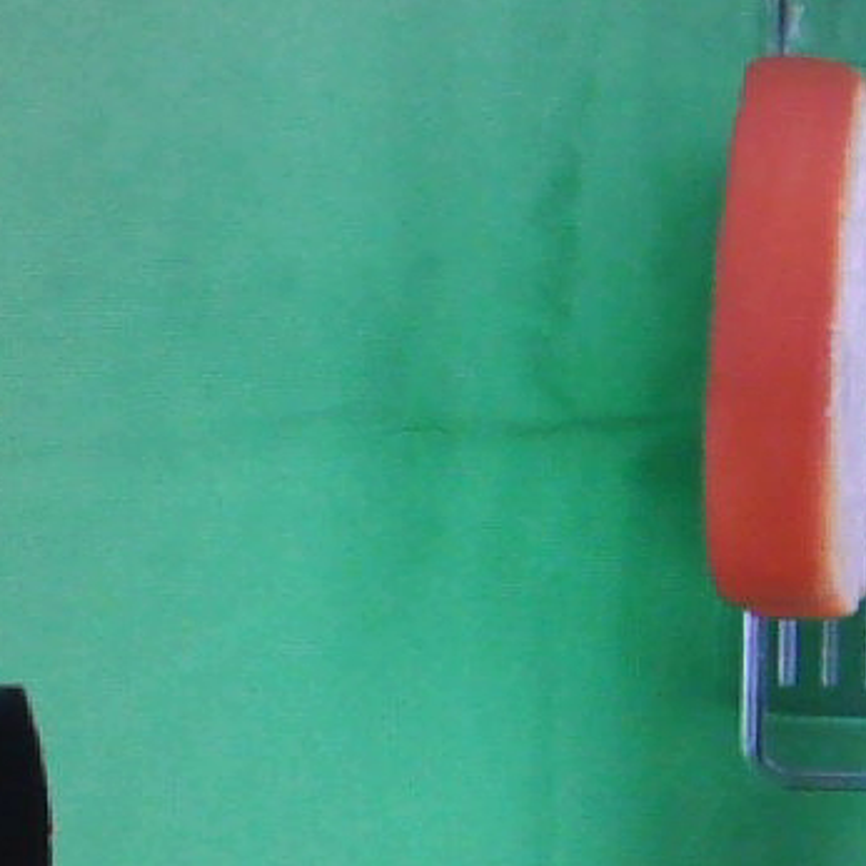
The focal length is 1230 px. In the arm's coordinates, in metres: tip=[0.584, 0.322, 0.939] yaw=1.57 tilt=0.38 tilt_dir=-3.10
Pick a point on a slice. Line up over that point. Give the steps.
Slice: at (787, 445)
Going straight down, the gripper lands at: (534, 578)
Offset right in the image ≈ 0.040 m
Offset up in the image ≈ 0.034 m
Image right, in the arm's axes = (cos(yaw), sin(yaw)) = (cos(1.57), sin(1.57)) = (0.001, 1.000)
Image up, in the arm's axes = (-sin(yaw), cos(yaw)) = (-1.000, 0.001)
Move = offset right × image right + offset up × image up = 0.040 × (0.001, 1.000) + 0.034 × (-1.000, 0.001) = (-0.034, 0.040) m
Target = tip + move = (0.584, 0.322) + (-0.034, 0.040) = (0.550, 0.362) m
Distance to move = √((-0.034)² + 0.040²) = 0.052 m
Lined up to begin with (within 0.02 m)? 0.052 ≥ 0.02, so no
